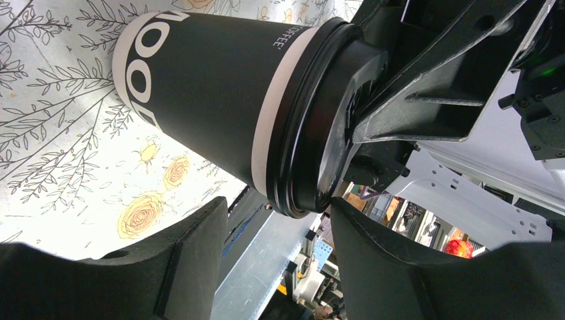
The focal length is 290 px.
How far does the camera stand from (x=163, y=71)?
0.416ft

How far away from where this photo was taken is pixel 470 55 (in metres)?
0.147

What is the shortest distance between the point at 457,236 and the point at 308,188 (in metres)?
4.513

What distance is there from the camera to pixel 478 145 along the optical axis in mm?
652

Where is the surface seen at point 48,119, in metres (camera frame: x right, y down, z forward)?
(-0.111, -0.020, 0.133)

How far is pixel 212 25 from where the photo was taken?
5.00 inches

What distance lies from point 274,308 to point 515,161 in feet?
2.764

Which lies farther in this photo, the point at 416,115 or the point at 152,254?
the point at 416,115

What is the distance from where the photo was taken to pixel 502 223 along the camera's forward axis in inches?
13.90

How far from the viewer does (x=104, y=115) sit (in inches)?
6.14

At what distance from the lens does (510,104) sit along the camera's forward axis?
0.226 metres

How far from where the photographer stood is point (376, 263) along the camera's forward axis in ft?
0.242

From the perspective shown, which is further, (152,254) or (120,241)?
(120,241)

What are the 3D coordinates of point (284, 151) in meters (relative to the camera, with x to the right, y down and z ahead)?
(0.000, -0.004, 0.099)

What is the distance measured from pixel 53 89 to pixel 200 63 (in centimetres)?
7.3

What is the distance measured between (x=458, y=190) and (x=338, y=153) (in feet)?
1.060

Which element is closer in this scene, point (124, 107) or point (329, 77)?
point (329, 77)
